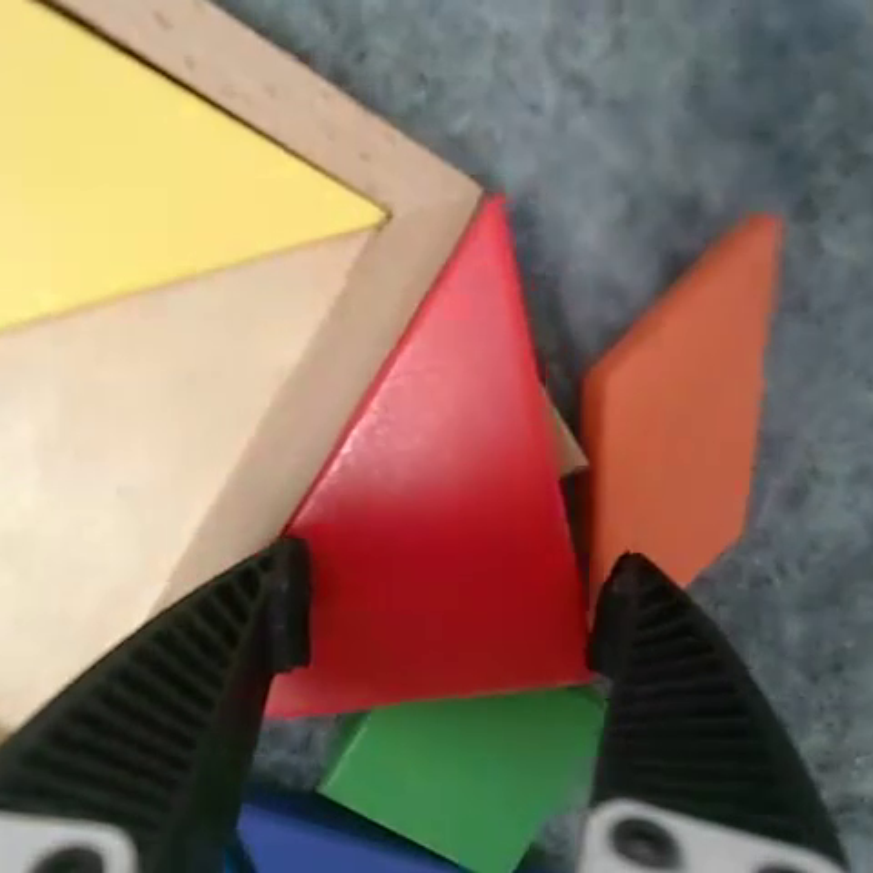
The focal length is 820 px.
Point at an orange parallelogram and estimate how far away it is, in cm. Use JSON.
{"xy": [688, 410], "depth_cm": 12.1}
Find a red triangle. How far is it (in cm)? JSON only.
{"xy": [461, 511], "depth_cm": 11.8}
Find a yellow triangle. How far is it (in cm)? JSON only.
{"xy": [35, 164], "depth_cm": 10.9}
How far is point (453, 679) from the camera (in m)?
0.124
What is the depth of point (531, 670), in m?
0.123
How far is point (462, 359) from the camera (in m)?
0.113
